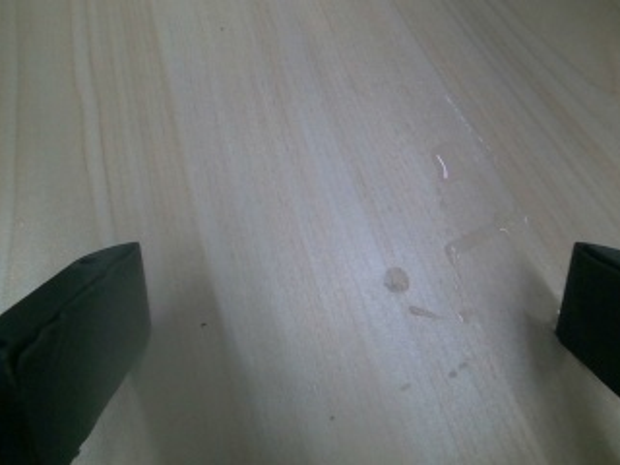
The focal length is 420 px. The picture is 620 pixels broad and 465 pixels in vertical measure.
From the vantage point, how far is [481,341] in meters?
0.094

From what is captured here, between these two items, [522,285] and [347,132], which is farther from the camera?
[347,132]

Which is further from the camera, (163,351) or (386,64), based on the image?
(386,64)

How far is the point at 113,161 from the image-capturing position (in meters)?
0.117

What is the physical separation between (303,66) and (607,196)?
0.312 ft

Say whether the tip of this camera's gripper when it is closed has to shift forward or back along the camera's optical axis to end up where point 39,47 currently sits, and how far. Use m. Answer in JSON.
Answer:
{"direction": "forward", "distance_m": 0.026}

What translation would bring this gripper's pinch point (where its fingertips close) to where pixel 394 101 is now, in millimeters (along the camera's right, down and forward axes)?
(15, -46, 14)

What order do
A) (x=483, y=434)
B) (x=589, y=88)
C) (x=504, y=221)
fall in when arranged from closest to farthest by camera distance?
(x=483, y=434)
(x=504, y=221)
(x=589, y=88)

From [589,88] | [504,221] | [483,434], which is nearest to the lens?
[483,434]

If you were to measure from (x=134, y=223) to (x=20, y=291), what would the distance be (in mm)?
30

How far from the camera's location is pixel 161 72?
0.133m

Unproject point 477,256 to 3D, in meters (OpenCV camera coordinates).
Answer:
(0.041, 0.006, 0.103)

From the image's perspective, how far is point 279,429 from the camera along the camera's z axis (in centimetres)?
8.6

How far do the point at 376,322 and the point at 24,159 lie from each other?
10.6 centimetres

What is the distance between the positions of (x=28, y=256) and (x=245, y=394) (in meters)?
0.065

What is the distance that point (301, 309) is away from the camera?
98 millimetres

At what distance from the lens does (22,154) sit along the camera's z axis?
0.391ft

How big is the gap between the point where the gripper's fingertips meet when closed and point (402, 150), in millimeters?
34

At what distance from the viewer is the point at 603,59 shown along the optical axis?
0.439 ft

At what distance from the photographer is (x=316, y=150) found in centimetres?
11.9

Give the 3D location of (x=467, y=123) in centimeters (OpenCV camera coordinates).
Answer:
(4.6, -3.2, 12.2)

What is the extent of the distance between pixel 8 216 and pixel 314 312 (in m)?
0.084

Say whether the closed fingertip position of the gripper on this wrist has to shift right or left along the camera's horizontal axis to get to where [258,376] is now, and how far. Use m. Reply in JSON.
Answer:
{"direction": "left", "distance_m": 0.021}

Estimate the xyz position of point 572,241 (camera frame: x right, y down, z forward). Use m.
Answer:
(0.066, 0.002, 0.105)

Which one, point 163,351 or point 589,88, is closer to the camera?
point 163,351

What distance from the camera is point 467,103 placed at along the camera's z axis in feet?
0.413

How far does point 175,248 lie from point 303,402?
0.048 meters
